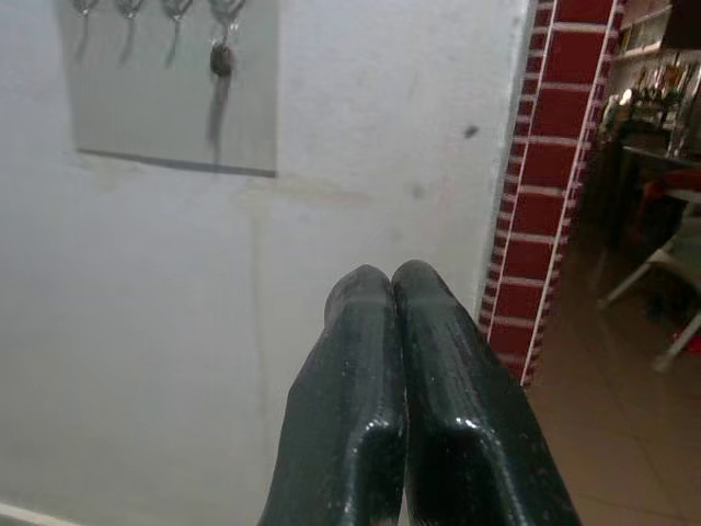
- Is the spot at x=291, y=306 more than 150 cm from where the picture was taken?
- No.
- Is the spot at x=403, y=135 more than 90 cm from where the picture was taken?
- No.
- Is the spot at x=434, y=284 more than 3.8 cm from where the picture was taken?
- Yes.
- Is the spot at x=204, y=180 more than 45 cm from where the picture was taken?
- Yes.
